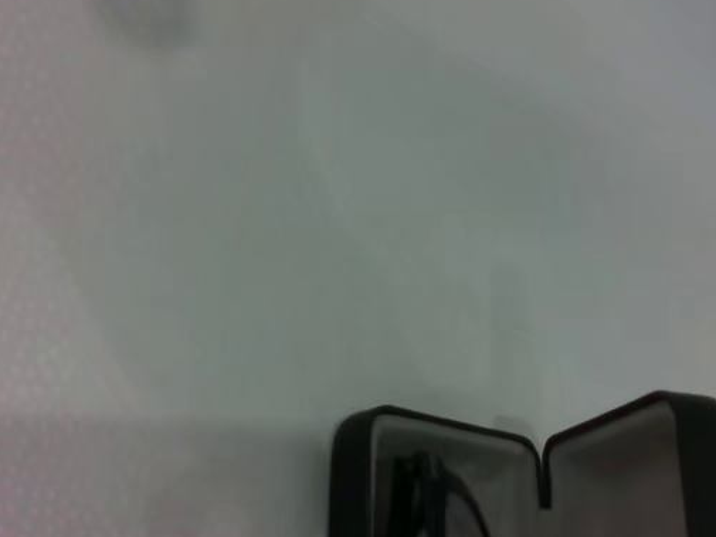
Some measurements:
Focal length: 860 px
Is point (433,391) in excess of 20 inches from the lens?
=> no
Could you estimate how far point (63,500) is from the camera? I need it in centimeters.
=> 16.0 centimeters
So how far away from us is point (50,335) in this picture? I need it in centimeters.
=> 16.9 centimeters
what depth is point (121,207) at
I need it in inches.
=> 7.3 inches
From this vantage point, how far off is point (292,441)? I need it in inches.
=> 7.8 inches
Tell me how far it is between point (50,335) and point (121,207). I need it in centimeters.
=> 3.3 centimeters
